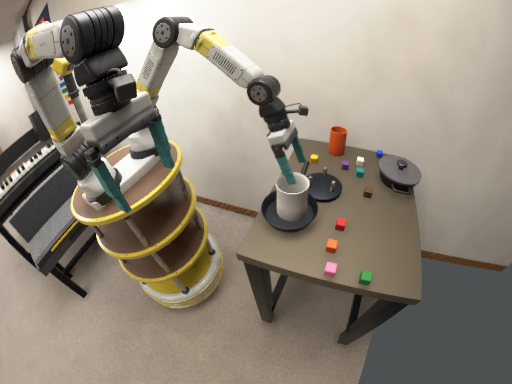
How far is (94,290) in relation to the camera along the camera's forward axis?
1.311 meters

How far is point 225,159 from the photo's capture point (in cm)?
146.5

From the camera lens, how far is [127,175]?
2.371 ft

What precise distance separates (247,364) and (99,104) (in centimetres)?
130.3

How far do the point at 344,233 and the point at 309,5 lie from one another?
2.955 feet

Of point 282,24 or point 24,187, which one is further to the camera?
point 24,187

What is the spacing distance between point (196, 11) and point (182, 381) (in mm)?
2014

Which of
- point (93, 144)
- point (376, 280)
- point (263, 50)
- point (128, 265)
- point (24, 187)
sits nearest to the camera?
point (93, 144)

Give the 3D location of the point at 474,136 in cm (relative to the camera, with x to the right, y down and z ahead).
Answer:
(104.2, -26.5, 64.4)

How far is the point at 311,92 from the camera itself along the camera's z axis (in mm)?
931

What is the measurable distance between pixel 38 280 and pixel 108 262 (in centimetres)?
105.7

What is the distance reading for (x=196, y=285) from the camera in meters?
1.153

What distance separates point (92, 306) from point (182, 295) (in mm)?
910

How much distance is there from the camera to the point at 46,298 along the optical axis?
3.907 ft

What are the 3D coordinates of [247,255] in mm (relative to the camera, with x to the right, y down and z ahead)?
(-24, 180, 602)

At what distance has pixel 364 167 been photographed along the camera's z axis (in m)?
0.844

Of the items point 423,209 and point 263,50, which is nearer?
point 263,50

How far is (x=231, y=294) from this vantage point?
1.293 meters

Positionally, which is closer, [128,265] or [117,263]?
[128,265]

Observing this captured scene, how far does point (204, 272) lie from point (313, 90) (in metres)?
1.149

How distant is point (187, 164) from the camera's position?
167.7 centimetres

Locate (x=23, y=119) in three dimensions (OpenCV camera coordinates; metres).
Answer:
(-4.525, -1.411, 2.328)

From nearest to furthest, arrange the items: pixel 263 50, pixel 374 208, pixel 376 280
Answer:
pixel 376 280, pixel 374 208, pixel 263 50
